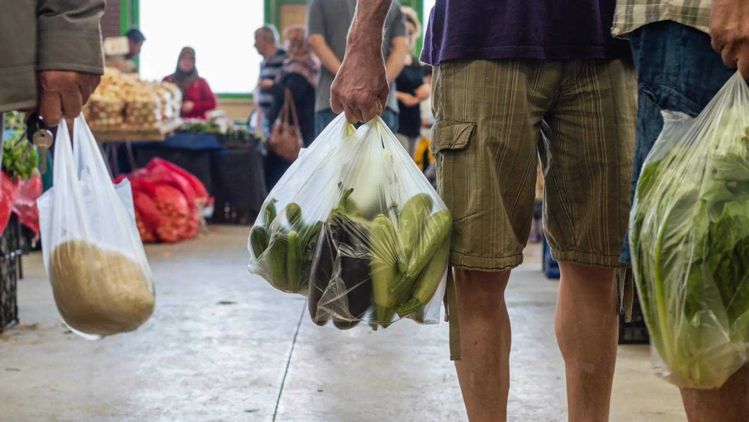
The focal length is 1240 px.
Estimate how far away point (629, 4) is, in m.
1.974
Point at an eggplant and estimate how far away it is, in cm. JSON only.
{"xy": [354, 266], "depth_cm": 203.4}
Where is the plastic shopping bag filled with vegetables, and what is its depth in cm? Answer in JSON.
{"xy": [92, 242], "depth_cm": 237.4}
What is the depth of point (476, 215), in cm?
210.2
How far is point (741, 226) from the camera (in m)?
1.766
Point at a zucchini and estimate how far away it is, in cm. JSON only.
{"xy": [384, 267], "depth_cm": 203.2}
